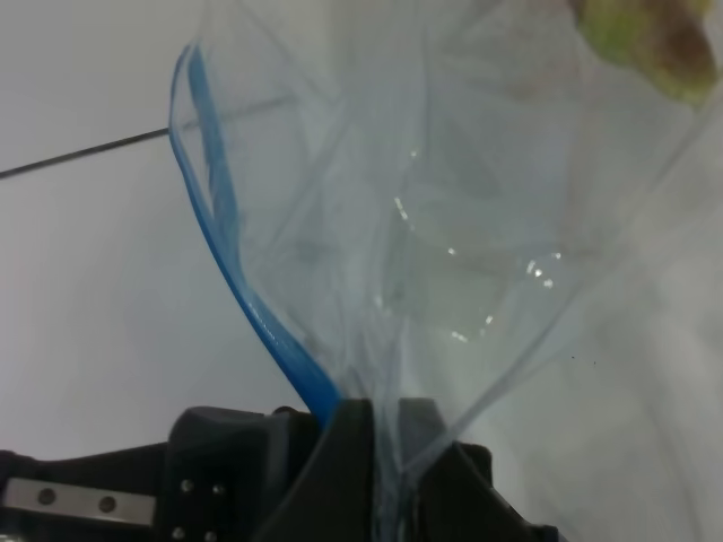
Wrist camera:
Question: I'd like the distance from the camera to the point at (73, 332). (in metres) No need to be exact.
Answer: 0.65 metres

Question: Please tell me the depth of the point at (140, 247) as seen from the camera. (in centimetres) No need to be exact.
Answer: 64 centimetres

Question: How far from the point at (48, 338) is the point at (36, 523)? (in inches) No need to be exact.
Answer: 25 inches

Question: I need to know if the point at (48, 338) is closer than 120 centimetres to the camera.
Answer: yes

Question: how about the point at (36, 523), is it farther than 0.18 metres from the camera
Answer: no

